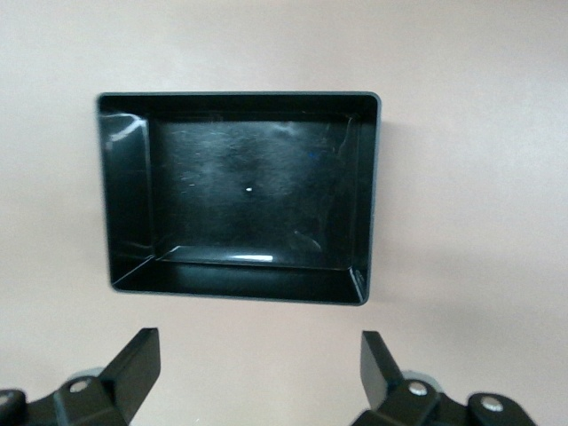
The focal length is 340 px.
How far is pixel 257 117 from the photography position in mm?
472

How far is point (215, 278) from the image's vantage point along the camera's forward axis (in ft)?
1.53

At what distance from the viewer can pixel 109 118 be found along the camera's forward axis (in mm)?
418

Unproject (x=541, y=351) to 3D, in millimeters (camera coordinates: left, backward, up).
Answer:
(-368, -491, -197)

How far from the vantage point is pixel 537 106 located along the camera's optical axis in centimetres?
43.6

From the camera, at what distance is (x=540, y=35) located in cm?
42.2

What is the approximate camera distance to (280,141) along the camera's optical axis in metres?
0.47

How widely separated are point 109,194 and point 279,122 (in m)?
0.24

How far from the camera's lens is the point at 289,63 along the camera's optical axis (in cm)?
45.5

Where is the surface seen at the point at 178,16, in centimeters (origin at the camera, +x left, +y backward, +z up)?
(14.5, -45.8, 26.6)

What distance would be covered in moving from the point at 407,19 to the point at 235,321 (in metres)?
0.48

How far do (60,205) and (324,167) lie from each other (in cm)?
40.6

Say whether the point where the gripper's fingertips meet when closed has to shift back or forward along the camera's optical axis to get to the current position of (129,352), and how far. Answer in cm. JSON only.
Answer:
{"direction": "back", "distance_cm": 3.8}

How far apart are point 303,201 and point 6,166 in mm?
455

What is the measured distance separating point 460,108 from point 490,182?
10.7cm

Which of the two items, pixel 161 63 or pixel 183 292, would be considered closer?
pixel 183 292

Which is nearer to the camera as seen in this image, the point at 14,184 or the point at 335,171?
the point at 335,171

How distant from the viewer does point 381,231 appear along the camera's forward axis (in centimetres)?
48.4

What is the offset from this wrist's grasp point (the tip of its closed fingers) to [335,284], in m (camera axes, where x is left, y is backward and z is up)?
(-0.076, -0.287, -0.032)

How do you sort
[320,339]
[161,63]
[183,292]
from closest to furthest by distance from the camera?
[183,292] < [161,63] < [320,339]

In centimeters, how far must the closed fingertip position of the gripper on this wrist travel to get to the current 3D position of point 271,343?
39.2

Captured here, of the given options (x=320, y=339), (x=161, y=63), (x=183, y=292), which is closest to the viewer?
(x=183, y=292)

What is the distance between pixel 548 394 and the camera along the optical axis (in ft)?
1.64

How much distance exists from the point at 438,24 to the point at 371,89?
112 mm

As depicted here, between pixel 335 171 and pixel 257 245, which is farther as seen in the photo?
pixel 257 245

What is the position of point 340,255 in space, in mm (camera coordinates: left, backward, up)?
(-78, -495, -59)

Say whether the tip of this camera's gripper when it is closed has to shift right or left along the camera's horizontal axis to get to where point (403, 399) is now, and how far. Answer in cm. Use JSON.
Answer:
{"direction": "right", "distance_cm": 4.5}
